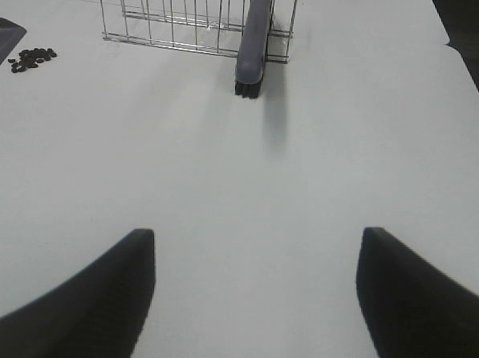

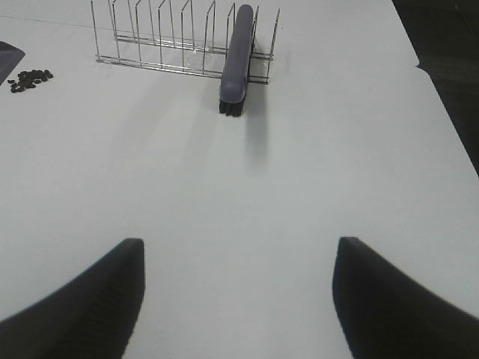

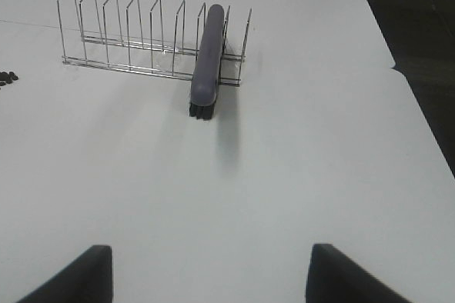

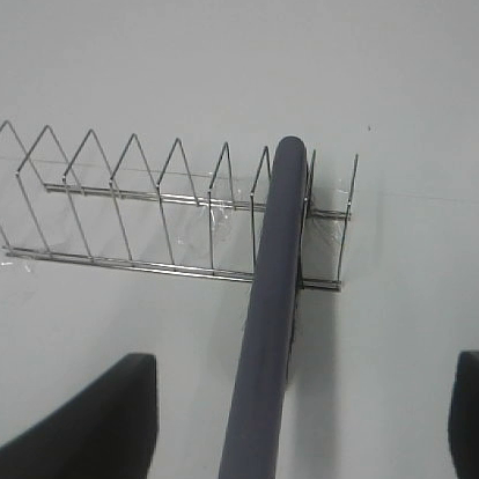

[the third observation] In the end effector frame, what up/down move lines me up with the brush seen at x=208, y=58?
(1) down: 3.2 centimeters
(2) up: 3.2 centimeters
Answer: 2
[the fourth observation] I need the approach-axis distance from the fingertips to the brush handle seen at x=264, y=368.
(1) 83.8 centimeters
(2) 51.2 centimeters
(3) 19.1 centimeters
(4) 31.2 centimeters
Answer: 3
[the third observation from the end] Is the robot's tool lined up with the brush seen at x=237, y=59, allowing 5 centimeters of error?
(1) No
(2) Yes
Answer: 2
